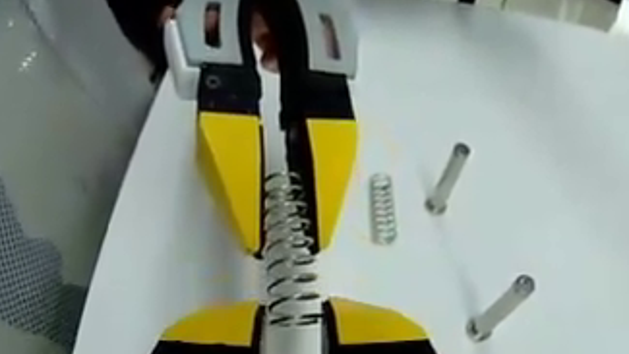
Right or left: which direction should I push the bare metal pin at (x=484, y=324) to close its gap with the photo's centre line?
left

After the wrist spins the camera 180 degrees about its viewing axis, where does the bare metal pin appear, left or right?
left

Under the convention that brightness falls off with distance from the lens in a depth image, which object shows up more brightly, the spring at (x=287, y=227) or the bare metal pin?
the spring

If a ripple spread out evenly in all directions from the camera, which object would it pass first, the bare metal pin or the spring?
the spring

